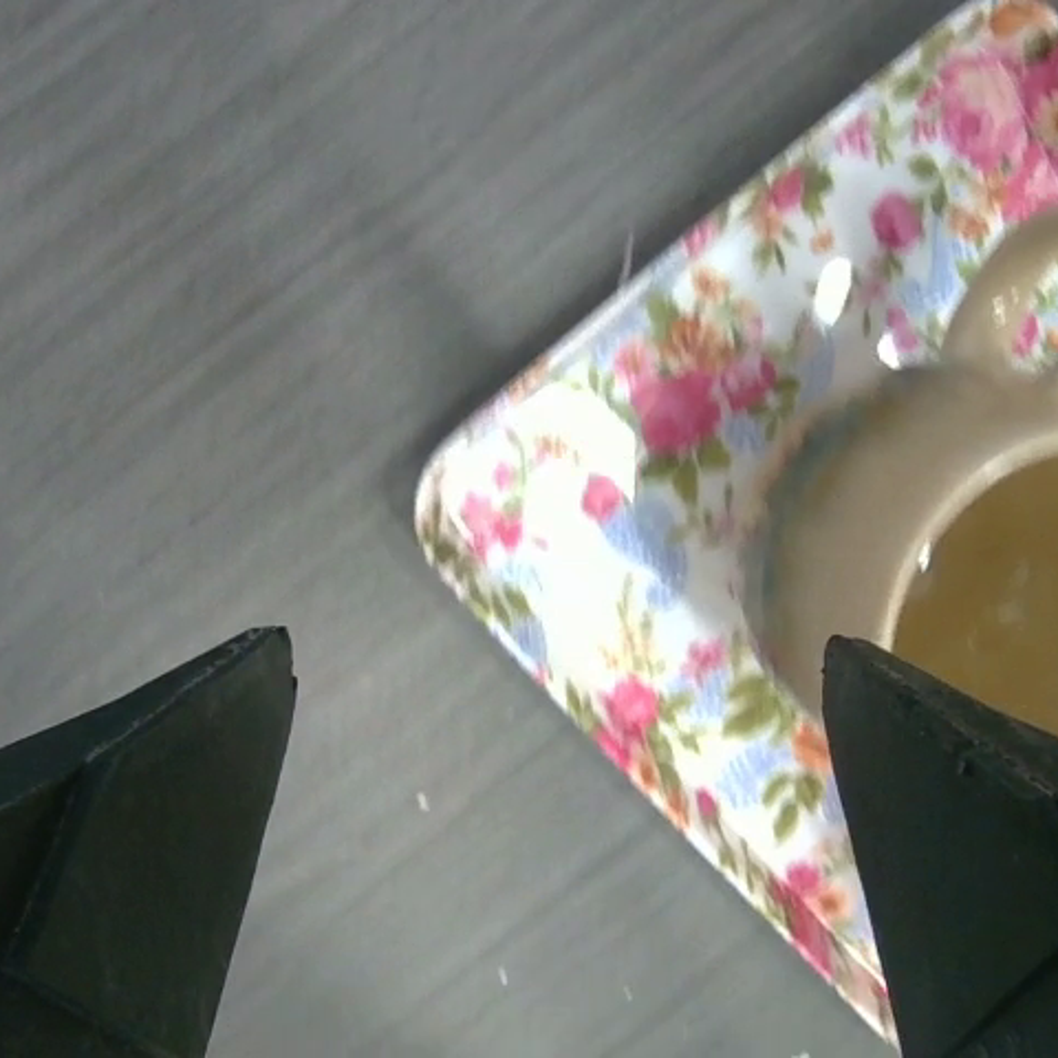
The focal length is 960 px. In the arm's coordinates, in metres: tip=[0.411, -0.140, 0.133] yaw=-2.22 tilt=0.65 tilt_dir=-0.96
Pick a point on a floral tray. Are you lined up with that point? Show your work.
Floral tray: at (580, 512)
Going straight down, the gripper lands at: (467, 497)
Offset right in the image ≈ 0.031 m
Offset up in the image ≈ -0.006 m
Image right, in the arm's axes = (cos(yaw), sin(yaw)) = (cos(-2.22), sin(-2.22)) = (-0.605, -0.797)
Image up, in the arm's axes = (-sin(yaw), cos(yaw)) = (0.797, -0.605)
Move = offset right · image right + offset up · image up = 0.031 · (-0.605, -0.797) + (-0.006) · (0.797, -0.605) = (-0.024, -0.021) m
New position = tip + move = (0.411, -0.140) + (-0.024, -0.021) = (0.387, -0.161) m
Length of the move = √((-0.024)² + (-0.021)²) = 0.032 m
Lined up (within 0.02 m)? 0.032 ≥ 0.02, so no
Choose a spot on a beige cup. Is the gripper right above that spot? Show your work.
Beige cup: at (995, 541)
Going straight down, the gripper lands at: (467, 497)
Offset right in the image ≈ 0.129 m
Offset up in the image ≈ -0.008 m
Image right, in the arm's axes = (cos(yaw), sin(yaw)) = (cos(-2.22), sin(-2.22)) = (-0.605, -0.797)
Image up, in the arm's axes = (-sin(yaw), cos(yaw)) = (0.797, -0.605)
Move = offset right · image right + offset up · image up = 0.129 · (-0.605, -0.797) + (-0.008) · (0.797, -0.605) = (-0.084, -0.098) m
New position = tip + move = (0.411, -0.140) + (-0.084, -0.098) = (0.327, -0.238) m
Length of the move = √((-0.084)² + (-0.098)²) = 0.129 m
Lined up (within 0.02 m)? 0.129 ≥ 0.02, so no
